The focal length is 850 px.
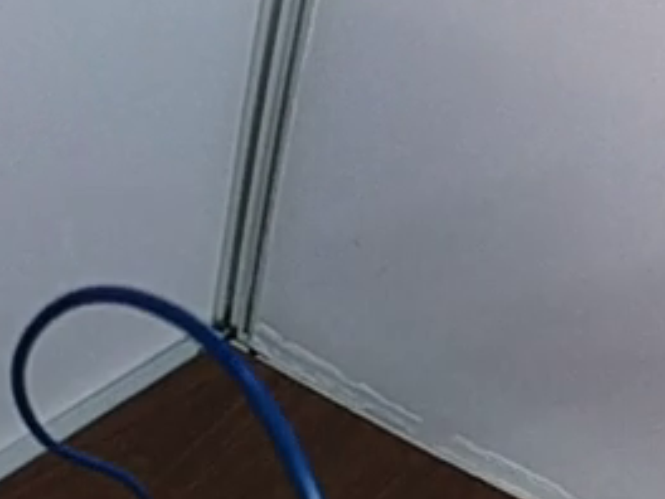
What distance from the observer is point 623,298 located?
609 mm

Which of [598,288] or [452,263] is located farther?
[452,263]

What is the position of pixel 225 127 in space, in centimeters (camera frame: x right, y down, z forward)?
(-8.9, -10.1, 69.3)

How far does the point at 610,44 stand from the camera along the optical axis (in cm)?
55.6

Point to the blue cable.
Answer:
(298, 485)

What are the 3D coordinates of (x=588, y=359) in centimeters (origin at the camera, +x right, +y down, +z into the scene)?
(20.0, 8.6, 64.1)

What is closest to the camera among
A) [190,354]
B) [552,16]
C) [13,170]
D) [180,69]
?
[13,170]

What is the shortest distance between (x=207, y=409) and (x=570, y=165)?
0.341 m

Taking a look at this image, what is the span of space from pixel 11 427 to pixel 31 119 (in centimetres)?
23.5

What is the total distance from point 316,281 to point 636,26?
361mm

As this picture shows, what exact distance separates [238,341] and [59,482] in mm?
256

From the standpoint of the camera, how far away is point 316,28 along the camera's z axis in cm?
67.9

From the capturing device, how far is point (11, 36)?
46.9 cm

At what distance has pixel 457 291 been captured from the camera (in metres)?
0.686

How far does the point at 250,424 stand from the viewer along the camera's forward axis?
66.4cm

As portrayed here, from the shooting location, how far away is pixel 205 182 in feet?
2.306

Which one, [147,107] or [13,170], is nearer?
[13,170]

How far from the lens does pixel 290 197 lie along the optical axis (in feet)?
2.450
